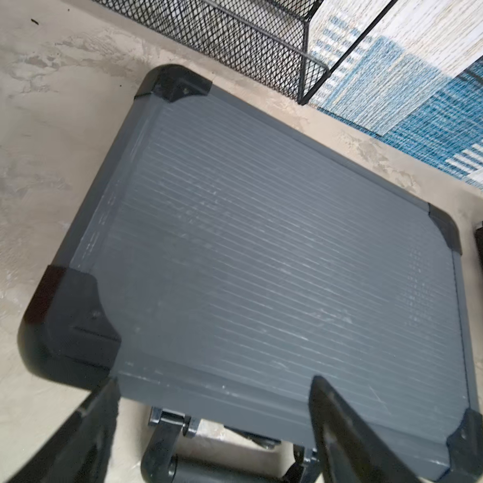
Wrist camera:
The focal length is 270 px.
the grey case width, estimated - 0.209 m
